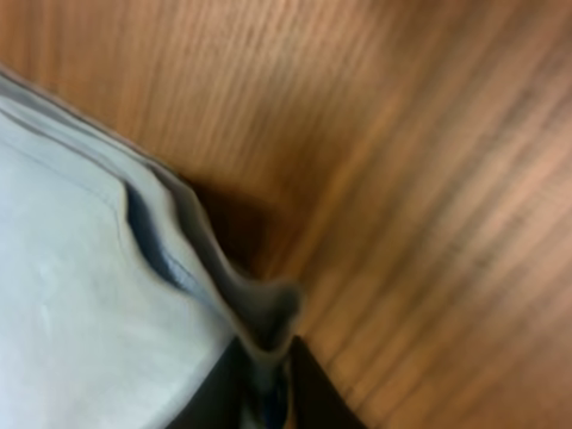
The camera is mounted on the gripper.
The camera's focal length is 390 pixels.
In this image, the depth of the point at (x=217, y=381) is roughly 0.066 meters.
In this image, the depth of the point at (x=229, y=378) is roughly 0.068 meters.
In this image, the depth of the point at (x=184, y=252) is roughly 0.122 meters.
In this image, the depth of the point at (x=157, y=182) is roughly 0.113 meters.
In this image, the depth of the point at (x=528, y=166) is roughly 0.097 meters.
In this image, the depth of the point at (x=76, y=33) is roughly 0.097 meters.
